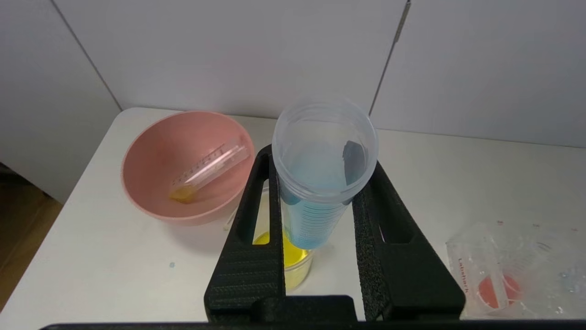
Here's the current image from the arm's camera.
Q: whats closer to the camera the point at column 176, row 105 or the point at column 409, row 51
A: The point at column 409, row 51.
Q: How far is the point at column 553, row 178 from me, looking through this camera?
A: Roughly 415 mm.
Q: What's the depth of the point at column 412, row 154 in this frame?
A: Roughly 437 mm.
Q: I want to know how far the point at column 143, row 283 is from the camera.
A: Roughly 335 mm.
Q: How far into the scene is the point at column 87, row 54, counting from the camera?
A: Roughly 404 mm.
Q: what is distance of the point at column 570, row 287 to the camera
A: Roughly 334 mm.
